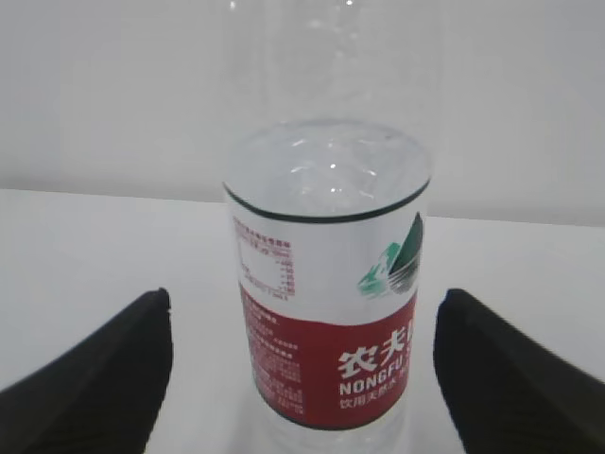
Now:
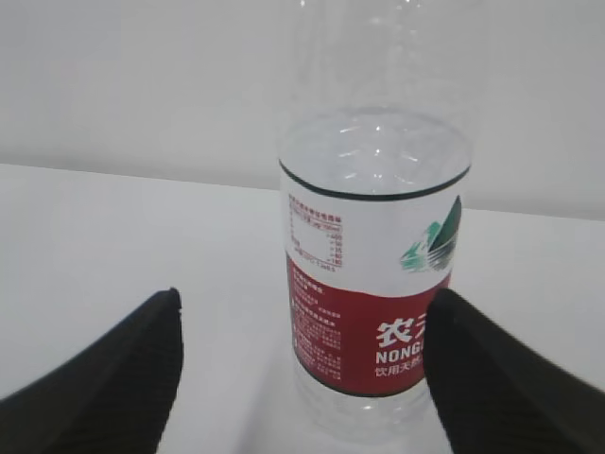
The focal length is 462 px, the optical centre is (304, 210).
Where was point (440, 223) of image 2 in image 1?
[399, 244]
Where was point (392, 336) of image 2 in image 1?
[356, 365]
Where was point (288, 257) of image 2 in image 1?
[241, 284]
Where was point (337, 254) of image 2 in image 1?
[288, 282]
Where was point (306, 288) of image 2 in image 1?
[260, 317]
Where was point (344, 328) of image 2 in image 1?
[303, 360]
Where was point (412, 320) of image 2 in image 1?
[376, 347]
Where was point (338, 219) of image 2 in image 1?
[287, 245]
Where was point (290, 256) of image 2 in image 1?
[242, 284]
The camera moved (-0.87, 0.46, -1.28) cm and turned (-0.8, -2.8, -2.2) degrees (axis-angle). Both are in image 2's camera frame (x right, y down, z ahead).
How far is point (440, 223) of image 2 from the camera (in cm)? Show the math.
In image 1: (399, 244)
Lens distortion: small
Without the rotation = (399, 244) rotated by (0.8, 2.8, 2.2) degrees = (421, 242)
Shift in x = 421 - 440 = -19 px
Pixels from centre = 421 - 304 = 117 px
Depth = (focal length * move right - pixels from centre * move ahead) / shift = (462 * (-0.87) - 117 * (-1.28)) / (-19) = (-401.94 - (-149.76)) / (-19) = -252.18 / (-19) = 13.3 cm
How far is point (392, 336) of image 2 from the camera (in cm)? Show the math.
In image 1: (356, 365)
Lens distortion: small
Without the rotation = (356, 365) rotated by (0.8, 2.8, 2.2) degrees = (373, 361)
Shift in y = 361 - 336 = 25 px
Pixels from centre = 361 - 210 = 151 px
Depth = (focal length * move down - pixels from centre * move ahead) / shift = (462 * 0.46 - 151 * (-1.28)) / 25 = (212.52 - (-193.28)) / 25 = 405.8 / 25 = 16.2 cm
